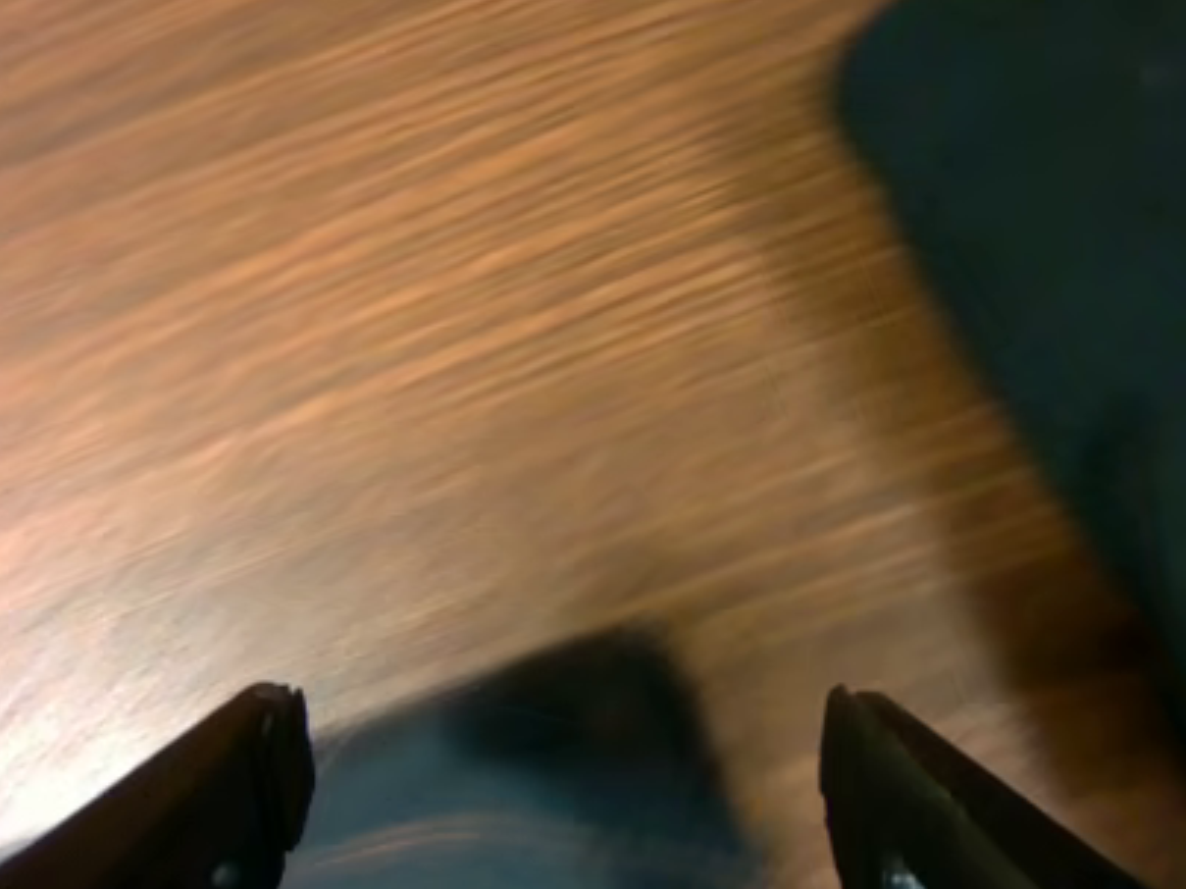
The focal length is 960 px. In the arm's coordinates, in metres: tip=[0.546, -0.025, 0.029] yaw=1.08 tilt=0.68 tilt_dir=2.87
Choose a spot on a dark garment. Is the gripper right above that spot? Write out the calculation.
Dark garment: pixel (1178, 104)
Spot straight below the gripper: (615, 698)
Offset right in the image ≈ 0.079 m
Offset up in the image ≈ 0.079 m
Image right, in the arm's axes = (cos(yaw), sin(yaw)) = (cos(1.08), sin(1.08)) = (0.471, 0.882)
Image up, in the arm's axes = (-sin(yaw), cos(yaw)) = (-0.882, 0.471)
Move = offset right * image right + offset up * image up = 0.079 * (0.471, 0.882) + 0.079 * (-0.882, 0.471) = (-0.032, 0.107) m
Target = tip + move = (0.546, -0.025) + (-0.032, 0.107) = (0.514, 0.082) m
Distance to move = sqrt((-0.032)^2 + 0.107^2) = 0.112 m
Lined up (within 0.02 m)? 0.112 >= 0.02, so no
